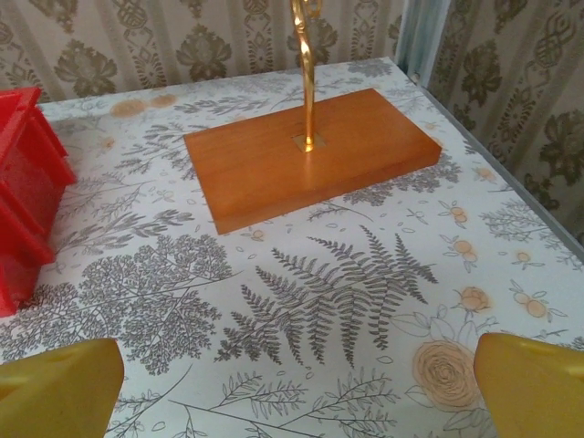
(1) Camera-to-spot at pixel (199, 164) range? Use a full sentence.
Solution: From the lens, the spot at pixel (199, 164) is about 31 cm away.
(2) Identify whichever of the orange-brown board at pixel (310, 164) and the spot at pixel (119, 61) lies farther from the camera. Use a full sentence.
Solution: Of the orange-brown board at pixel (310, 164) and the spot at pixel (119, 61), the camera is farther from the spot at pixel (119, 61).
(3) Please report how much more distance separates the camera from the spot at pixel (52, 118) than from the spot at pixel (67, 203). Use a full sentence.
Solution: Relative to the spot at pixel (67, 203), the spot at pixel (52, 118) is further back by 9 cm.
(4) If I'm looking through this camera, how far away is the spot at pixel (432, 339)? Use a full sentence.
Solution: From the lens, the spot at pixel (432, 339) is about 22 cm away.
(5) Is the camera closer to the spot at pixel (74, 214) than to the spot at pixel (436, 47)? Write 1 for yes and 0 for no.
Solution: 1
